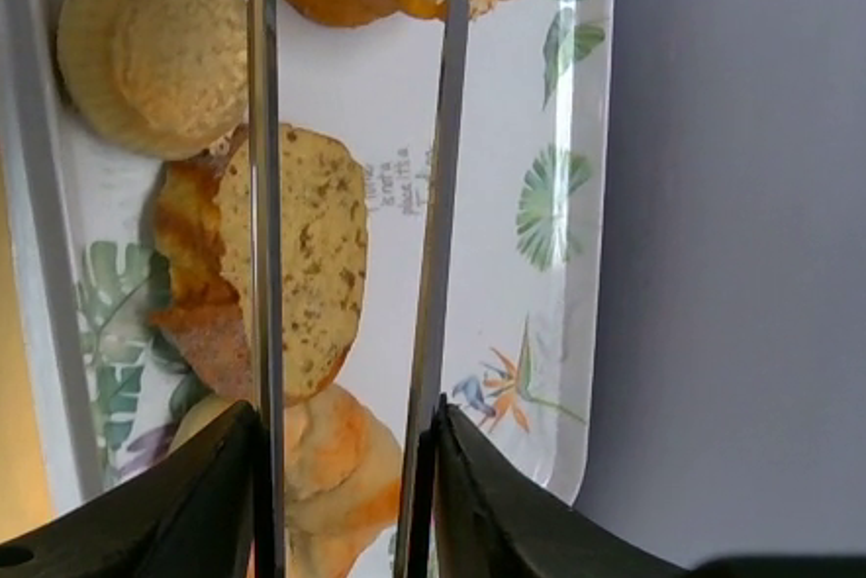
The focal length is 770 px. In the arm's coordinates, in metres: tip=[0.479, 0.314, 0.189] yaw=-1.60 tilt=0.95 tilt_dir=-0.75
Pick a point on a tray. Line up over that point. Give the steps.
Tray: at (112, 388)
Where the gripper would land: (37, 295)
Gap right in the picture ≈ 0.023 m
Gap up in the picture ≈ -0.038 m
Picture right, in the arm's axes = (cos(yaw), sin(yaw)) = (cos(-1.60), sin(-1.60)) = (-0.029, -1.000)
Picture up, in the arm's axes = (-sin(yaw), cos(yaw)) = (1.000, -0.029)
Move = gap right · picture right + gap up · picture up = 0.023 · (-0.029, -1.000) + (-0.038) · (1.000, -0.029) = (-0.039, -0.022) m
Goal = tip + move = (0.479, 0.314) + (-0.039, -0.022) = (0.440, 0.292) m
Distance to move = √((-0.039)² + (-0.022)²) = 0.045 m
Lined up before moving (within 0.02 m)? 0.045 ≥ 0.02, so no
